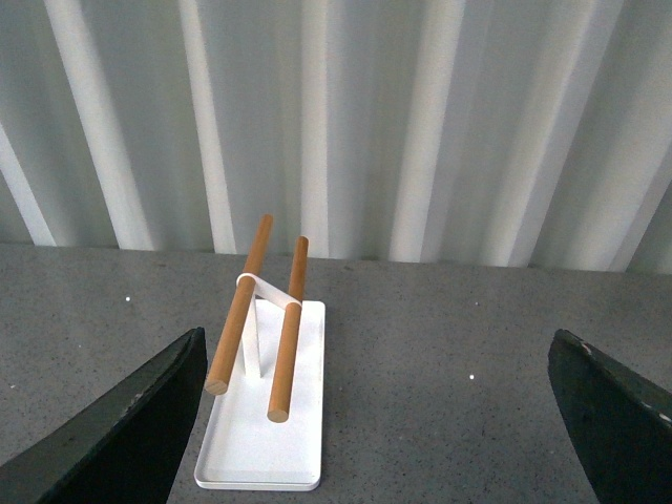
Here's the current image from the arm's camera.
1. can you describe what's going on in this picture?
a white holder with a flat rectangular base is propping up two brown rods at a slant. it sits on a dark grey surface with a pale, pleated curtain-like backdrop behind it. two dark gripper fingers poke in from the left and right sides.
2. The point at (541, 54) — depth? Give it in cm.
51.5 centimeters
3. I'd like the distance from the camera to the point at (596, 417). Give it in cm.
8.2 centimeters
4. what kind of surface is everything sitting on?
a flat, dark grey speckled surface
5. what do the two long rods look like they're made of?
they look like they're made of wood.
